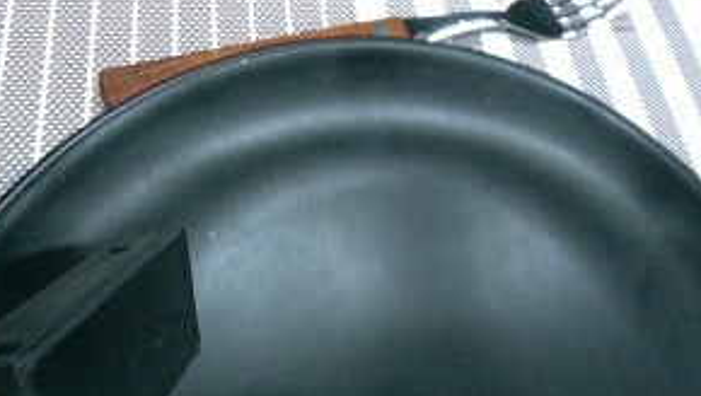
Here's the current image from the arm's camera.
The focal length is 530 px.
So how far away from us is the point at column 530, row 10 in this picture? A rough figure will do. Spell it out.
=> twenty centimetres
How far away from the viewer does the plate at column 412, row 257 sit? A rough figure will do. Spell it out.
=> fifteen centimetres
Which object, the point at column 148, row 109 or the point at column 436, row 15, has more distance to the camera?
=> the point at column 436, row 15
